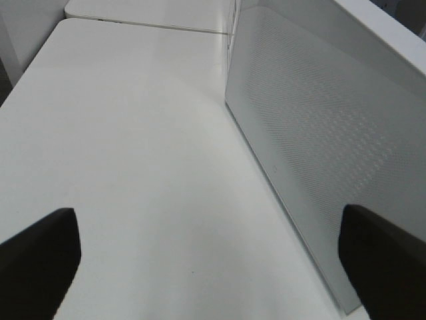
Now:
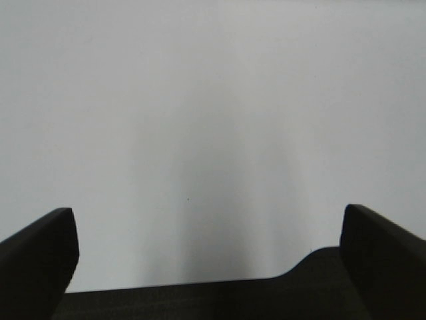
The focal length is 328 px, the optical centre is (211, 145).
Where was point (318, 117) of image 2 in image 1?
hidden
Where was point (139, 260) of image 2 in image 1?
out of view
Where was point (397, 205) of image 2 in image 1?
hidden
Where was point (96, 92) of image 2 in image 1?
[129, 167]
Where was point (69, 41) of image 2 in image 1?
[114, 127]
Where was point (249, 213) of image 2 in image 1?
[252, 287]
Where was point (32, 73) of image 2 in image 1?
[79, 148]
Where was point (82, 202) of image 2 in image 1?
[99, 259]
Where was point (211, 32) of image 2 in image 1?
[229, 131]
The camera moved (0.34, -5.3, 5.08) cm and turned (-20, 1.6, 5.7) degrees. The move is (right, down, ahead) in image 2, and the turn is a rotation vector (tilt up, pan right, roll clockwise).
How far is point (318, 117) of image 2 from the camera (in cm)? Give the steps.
In image 1: hidden, so can't triangulate
Estimated depth ≈ 39.4 cm
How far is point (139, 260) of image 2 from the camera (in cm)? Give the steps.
In image 1: out of view, so can't triangulate
Estimated depth ≈ 32.2 cm
